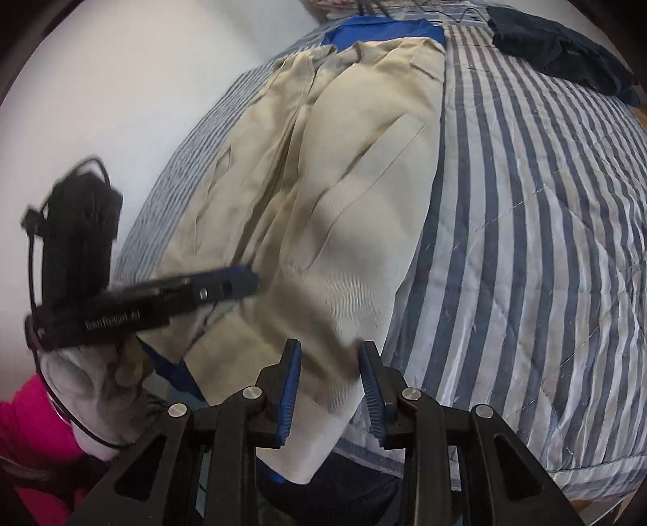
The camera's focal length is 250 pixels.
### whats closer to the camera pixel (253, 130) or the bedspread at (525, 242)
The bedspread at (525, 242)

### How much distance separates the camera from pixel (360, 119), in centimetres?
Roughly 19.2 cm

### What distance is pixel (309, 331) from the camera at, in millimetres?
Roughly 149 mm

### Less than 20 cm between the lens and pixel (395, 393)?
Yep

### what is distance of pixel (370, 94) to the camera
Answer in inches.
Roughly 8.0 in

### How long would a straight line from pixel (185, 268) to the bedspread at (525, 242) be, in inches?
Roughly 12.0 in

